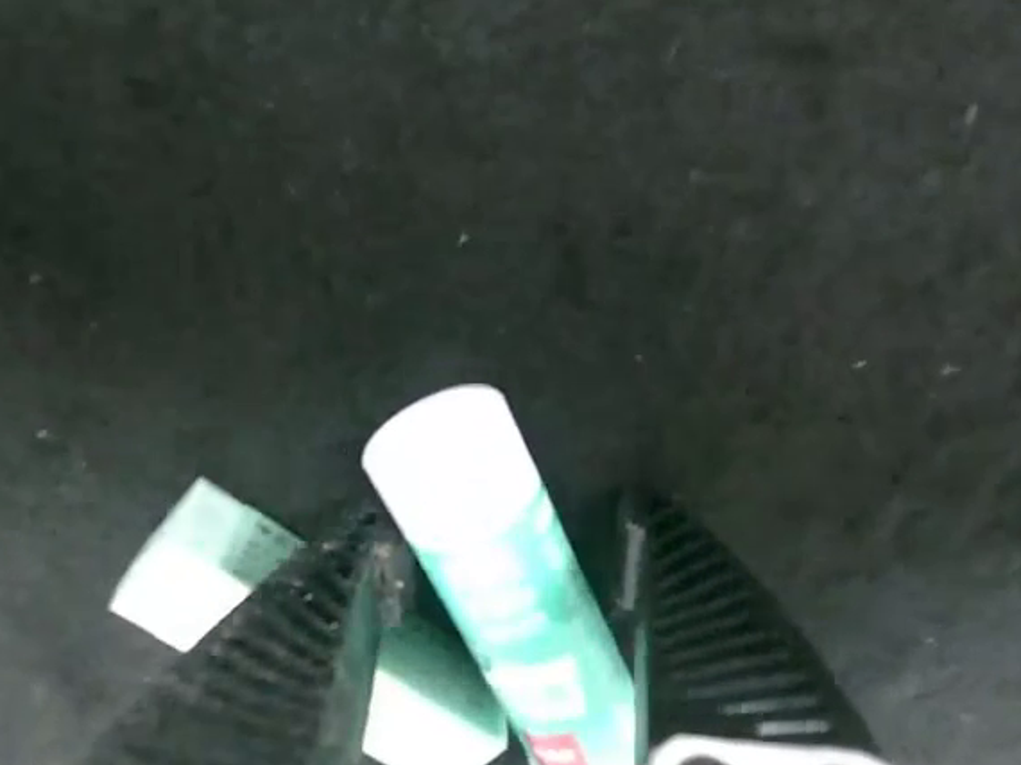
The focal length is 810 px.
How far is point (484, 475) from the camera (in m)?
0.11
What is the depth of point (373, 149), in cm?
10.0
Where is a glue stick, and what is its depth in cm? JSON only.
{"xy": [448, 463], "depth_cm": 10.7}
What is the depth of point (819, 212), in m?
0.10
